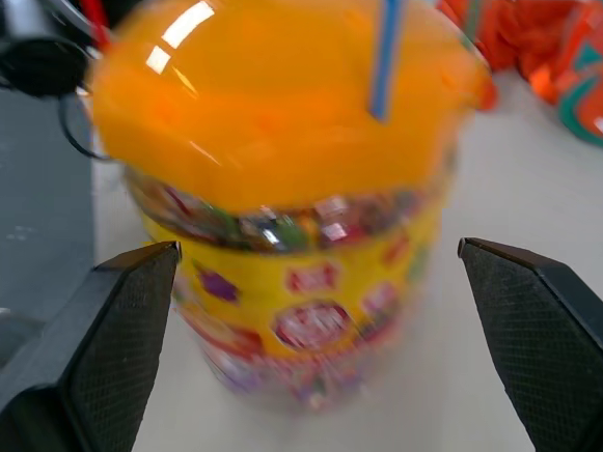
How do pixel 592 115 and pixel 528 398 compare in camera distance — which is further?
pixel 592 115

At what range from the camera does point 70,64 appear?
312 mm

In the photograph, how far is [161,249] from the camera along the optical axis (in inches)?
3.77

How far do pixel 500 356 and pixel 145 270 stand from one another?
7.5 centimetres

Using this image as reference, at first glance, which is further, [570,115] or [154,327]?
[570,115]

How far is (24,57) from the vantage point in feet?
0.984

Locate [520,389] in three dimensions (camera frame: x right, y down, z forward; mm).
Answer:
(41, 31, 77)

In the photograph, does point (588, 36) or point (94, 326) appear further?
point (588, 36)

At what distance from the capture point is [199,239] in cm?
13.4

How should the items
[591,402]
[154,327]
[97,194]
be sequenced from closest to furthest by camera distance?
[591,402], [154,327], [97,194]

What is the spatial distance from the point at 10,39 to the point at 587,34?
54.6cm

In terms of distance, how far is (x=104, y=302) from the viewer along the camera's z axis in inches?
2.64

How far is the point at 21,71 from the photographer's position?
1.006ft

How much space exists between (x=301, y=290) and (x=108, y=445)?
84 millimetres

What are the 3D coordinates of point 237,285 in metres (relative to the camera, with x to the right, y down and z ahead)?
(-0.022, 0.021, 0.142)

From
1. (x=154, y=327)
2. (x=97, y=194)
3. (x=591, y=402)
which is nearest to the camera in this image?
(x=591, y=402)

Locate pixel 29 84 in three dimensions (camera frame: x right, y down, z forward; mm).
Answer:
(-212, -110, 317)

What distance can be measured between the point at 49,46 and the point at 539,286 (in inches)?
13.87

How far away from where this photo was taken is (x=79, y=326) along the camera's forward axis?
0.062 meters

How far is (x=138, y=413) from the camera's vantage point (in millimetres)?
76

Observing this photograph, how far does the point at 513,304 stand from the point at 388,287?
81 mm

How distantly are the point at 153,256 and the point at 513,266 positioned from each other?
0.075m

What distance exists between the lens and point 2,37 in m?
0.295
